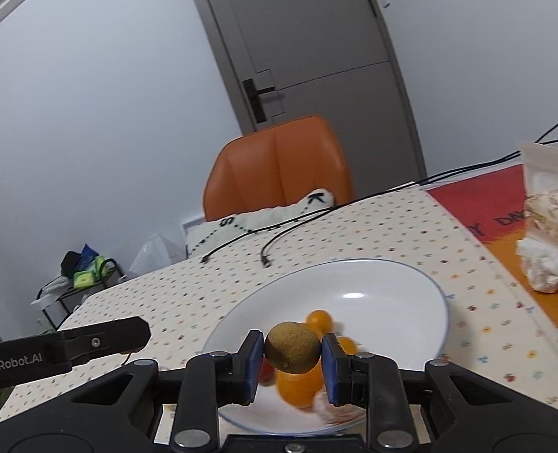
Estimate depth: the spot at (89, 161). Roughly 174.0 cm.
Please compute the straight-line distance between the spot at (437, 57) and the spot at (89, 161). Somewhere around 180.7 cm.
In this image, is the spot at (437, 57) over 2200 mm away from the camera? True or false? False.
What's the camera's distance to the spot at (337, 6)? Around 147.9 cm.
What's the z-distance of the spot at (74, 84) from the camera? The spot at (74, 84) sits about 159.4 cm away.
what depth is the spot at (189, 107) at Close to 166.5 cm.
